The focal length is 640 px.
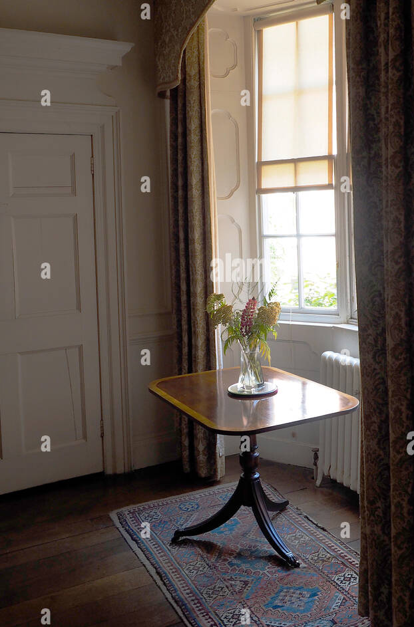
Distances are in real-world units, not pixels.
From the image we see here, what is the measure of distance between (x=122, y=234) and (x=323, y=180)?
52.8 inches

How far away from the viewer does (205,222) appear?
401 cm

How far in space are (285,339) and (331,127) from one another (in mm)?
1399

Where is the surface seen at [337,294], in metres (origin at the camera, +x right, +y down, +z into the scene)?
(0.83, -0.12, 4.00)

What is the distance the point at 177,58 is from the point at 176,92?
0.24 metres

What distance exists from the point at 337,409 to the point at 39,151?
94.3 inches

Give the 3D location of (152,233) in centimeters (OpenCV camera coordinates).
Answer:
(-36, -54, 430)

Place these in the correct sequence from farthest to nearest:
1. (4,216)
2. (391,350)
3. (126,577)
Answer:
(4,216), (126,577), (391,350)

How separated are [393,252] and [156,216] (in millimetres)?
2409

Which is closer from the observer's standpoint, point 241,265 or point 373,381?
point 373,381

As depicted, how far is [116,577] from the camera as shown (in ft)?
9.91

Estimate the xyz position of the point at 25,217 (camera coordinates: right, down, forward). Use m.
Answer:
(-1.09, -0.58, 3.91)

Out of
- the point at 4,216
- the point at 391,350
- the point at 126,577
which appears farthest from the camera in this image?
the point at 4,216

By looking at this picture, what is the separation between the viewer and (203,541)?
3296 mm

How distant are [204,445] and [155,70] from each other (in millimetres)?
2468

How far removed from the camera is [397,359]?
2.17m

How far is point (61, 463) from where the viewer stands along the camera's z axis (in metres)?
4.14

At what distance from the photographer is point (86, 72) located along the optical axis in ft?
12.9

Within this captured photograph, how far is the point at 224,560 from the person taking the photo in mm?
3100

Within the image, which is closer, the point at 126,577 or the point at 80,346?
the point at 126,577

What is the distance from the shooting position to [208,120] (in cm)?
396

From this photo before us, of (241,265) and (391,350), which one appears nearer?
(391,350)

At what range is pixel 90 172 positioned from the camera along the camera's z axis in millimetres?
4078
